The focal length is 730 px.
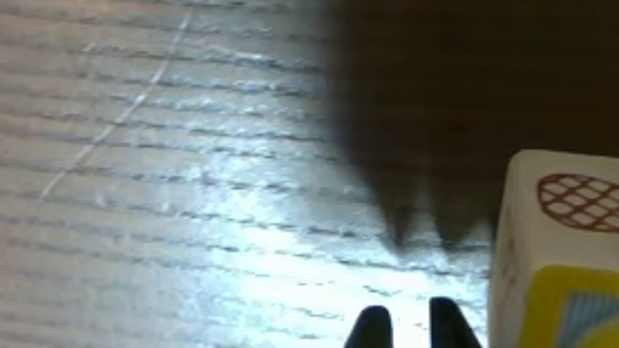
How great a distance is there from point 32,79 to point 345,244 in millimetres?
52

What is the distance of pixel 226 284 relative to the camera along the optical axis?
118mm

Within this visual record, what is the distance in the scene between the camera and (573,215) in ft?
0.270

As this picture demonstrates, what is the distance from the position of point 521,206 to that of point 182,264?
0.056 m

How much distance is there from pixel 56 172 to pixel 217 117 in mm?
28

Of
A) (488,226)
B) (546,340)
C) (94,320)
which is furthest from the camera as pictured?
(94,320)

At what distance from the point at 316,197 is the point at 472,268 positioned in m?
0.026

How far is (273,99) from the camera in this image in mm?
103

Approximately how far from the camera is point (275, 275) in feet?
0.379

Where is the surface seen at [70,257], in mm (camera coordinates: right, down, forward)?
(-37, 13, 121)

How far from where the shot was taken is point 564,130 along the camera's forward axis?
9.7cm

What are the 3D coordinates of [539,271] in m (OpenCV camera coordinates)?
(0.024, 0.010, 0.074)

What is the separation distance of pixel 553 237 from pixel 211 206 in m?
0.054

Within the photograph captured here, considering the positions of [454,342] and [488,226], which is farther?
[488,226]

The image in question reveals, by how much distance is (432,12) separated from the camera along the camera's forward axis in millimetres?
93

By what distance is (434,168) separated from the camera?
103 millimetres

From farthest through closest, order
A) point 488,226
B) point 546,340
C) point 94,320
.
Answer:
point 94,320 → point 488,226 → point 546,340

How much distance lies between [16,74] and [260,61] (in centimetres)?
3.6

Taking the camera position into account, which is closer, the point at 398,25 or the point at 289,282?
the point at 398,25

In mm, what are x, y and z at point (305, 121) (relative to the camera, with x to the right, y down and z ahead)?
(0, -8, 104)

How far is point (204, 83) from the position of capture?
105 mm

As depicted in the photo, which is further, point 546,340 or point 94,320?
point 94,320

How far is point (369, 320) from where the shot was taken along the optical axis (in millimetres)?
89
